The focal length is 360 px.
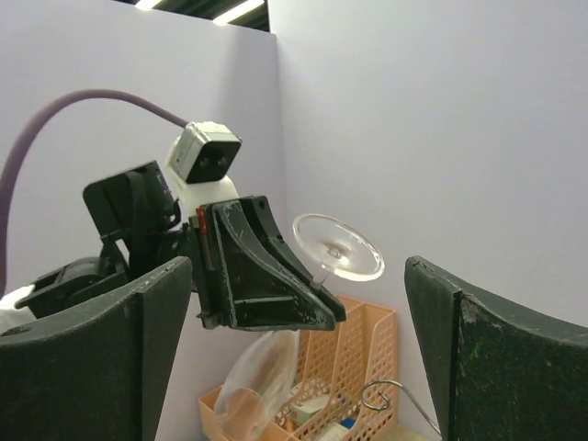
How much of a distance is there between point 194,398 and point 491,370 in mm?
877

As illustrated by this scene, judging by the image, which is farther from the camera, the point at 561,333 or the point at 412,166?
the point at 412,166

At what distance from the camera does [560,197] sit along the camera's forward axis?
554 millimetres

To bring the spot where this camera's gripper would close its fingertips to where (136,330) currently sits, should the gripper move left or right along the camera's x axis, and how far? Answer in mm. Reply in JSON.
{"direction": "left", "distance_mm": 44}

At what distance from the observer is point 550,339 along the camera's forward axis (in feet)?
0.212

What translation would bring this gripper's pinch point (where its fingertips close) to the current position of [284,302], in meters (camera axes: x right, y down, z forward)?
(-0.011, 0.041, 0.118)

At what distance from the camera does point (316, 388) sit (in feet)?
2.866

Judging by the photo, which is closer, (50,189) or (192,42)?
(50,189)

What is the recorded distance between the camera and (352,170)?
81.0 centimetres

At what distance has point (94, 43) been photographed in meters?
0.619

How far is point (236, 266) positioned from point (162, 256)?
83 millimetres

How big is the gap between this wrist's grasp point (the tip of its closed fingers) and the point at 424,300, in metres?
0.051

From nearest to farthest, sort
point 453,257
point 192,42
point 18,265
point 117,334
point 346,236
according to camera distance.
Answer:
point 117,334 < point 346,236 < point 18,265 < point 453,257 < point 192,42

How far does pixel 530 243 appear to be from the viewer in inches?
23.38

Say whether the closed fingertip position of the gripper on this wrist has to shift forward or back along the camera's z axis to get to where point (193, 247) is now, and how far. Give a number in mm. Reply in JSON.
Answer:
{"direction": "forward", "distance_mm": 127}

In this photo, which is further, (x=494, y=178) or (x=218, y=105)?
(x=218, y=105)

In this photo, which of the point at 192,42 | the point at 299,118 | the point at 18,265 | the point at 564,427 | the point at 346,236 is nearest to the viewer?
the point at 564,427

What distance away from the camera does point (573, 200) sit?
0.544 m

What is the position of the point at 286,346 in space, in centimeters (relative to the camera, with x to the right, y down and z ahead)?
(-1.1, 10.0, 29.6)

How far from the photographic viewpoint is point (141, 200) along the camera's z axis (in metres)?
0.305

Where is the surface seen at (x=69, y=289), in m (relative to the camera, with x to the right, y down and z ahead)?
(-0.186, 0.052, 0.288)

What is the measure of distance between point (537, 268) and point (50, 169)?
2.707ft

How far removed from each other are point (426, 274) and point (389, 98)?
0.666 metres

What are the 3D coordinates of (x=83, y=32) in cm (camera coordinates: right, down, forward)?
(-37.0, -32.9, 60.7)

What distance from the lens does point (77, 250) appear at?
24.82 inches

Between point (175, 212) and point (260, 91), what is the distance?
0.628 metres

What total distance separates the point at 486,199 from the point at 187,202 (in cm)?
54.6
